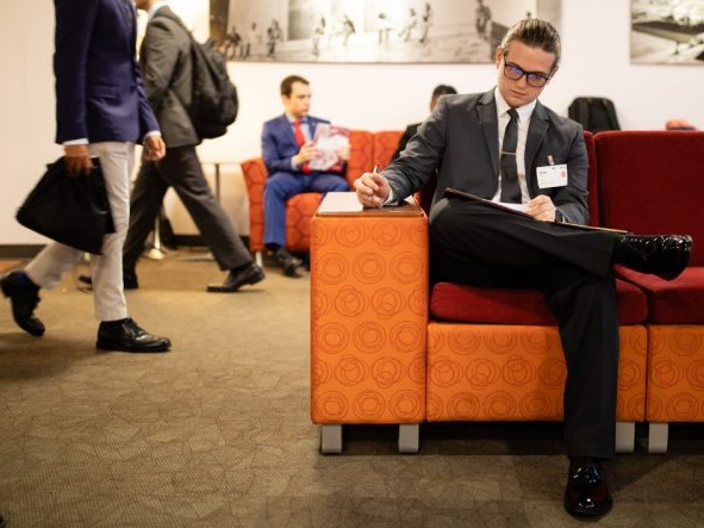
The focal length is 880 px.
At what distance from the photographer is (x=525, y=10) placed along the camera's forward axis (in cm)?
616

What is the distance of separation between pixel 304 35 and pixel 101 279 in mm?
3537

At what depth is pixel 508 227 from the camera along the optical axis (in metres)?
2.09

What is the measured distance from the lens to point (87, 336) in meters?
3.54

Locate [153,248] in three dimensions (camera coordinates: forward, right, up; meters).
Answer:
(6.11, -1.38, 0.11)

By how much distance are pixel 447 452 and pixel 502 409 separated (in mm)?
179

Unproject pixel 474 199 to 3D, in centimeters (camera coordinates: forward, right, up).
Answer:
(212, 30, 16)

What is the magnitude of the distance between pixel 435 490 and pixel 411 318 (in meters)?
0.42

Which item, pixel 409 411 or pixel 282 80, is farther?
pixel 282 80

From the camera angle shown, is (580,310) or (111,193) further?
(111,193)

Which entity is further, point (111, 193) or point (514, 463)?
point (111, 193)

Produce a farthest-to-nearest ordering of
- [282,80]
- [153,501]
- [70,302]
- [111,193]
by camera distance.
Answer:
[282,80] > [70,302] > [111,193] > [153,501]

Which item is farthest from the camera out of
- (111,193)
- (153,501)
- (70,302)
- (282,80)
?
(282,80)

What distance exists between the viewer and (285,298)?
4.45 meters

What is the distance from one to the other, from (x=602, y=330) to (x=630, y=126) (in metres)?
4.77

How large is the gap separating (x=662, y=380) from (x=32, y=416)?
173 centimetres

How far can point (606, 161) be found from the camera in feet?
8.67

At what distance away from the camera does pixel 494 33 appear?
6192 mm

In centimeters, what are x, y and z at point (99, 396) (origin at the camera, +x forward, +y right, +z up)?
(272, -78, -41)

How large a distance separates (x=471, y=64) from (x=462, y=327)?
4408 mm

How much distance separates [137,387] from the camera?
2.81 m

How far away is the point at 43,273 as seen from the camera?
10.9 feet

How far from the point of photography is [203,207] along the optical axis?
14.4 feet
